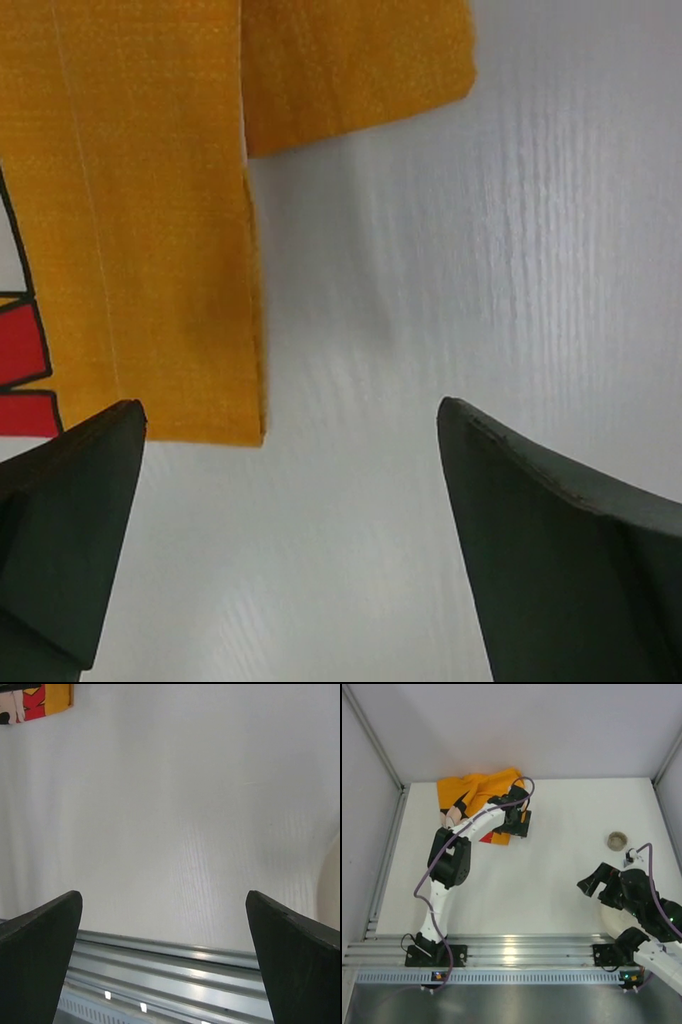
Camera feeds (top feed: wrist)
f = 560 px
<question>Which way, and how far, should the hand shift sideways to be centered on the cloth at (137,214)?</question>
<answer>Left by 4.4cm</answer>
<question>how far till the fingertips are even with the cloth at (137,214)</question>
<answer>4.7cm</answer>
